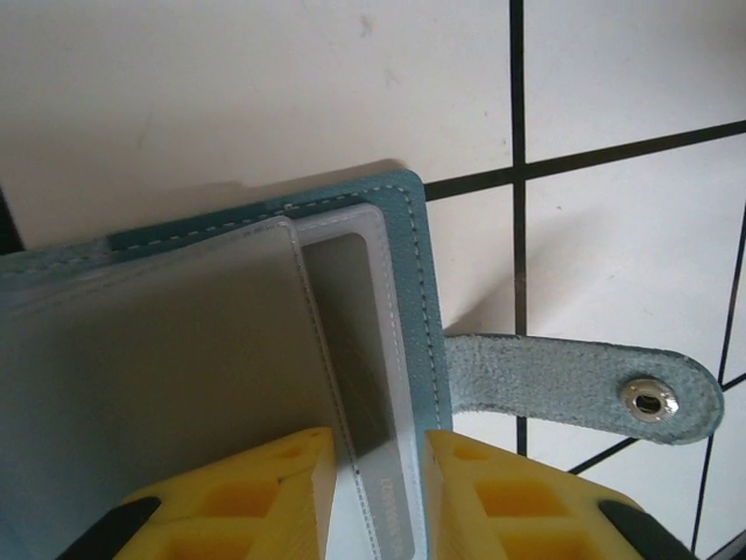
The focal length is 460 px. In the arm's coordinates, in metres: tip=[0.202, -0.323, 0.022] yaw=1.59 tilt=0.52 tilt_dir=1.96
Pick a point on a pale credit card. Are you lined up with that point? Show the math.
Pale credit card: pixel (391, 515)
Going straight down, the gripper lands at: (363, 434)
Error right in the image ≈ 0.007 m
Error up in the image ≈ -0.024 m
Image right, in the arm's axes = (cos(yaw), sin(yaw)) = (cos(1.59), sin(1.59)) = (-0.019, 1.000)
Image up, in the arm's axes = (-sin(yaw), cos(yaw)) = (-1.000, -0.019)
Move = error right × image right + error up × image up = 0.007 × (-0.019, 1.000) + (-0.024) × (-1.000, -0.019) = (0.024, 0.007) m
Target = tip + move = (0.202, -0.323) + (0.024, 0.007) = (0.226, -0.316) m
Distance to move = √(0.024² + 0.007²) = 0.025 m
Lined up (within 0.02 m)? 0.025 ≥ 0.02, so no
